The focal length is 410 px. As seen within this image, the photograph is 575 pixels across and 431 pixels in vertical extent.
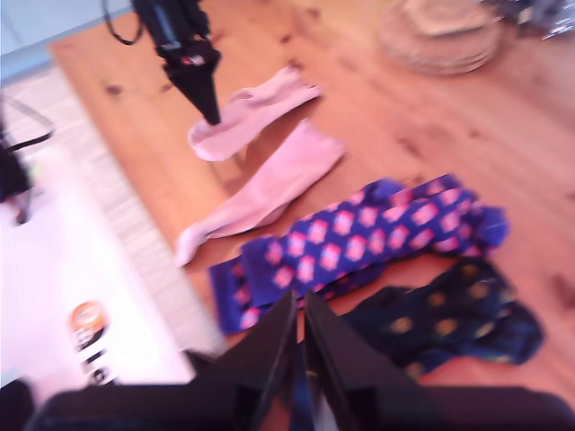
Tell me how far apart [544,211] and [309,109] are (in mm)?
328

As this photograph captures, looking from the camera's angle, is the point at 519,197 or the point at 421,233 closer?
the point at 421,233

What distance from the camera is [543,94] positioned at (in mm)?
584

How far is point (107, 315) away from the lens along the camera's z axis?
1.340 ft

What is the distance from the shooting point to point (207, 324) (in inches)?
16.40

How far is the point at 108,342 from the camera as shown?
0.392m

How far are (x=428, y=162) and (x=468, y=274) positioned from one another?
17.3 cm

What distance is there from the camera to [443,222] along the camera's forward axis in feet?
1.365

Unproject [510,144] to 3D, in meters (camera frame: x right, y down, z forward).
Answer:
(0.284, -0.096, 0.534)

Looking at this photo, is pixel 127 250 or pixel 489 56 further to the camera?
pixel 489 56

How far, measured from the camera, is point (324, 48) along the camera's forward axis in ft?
2.214

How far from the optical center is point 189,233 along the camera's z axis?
0.446m

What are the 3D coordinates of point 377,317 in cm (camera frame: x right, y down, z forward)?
(7.5, 9.0, 36.4)

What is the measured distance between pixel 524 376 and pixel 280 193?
0.310m

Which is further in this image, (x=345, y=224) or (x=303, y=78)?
(x=303, y=78)

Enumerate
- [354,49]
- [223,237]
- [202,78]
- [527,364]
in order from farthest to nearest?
[354,49], [223,237], [202,78], [527,364]

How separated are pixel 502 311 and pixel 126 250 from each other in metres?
0.401

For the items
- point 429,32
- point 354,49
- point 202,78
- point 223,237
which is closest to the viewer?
point 202,78

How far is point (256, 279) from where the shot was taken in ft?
1.304

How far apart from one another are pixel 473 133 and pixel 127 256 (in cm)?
46.5

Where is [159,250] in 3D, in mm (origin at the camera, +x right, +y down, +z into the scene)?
(-155, 39, 470)

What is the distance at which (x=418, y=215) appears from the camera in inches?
16.35

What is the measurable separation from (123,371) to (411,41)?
582mm
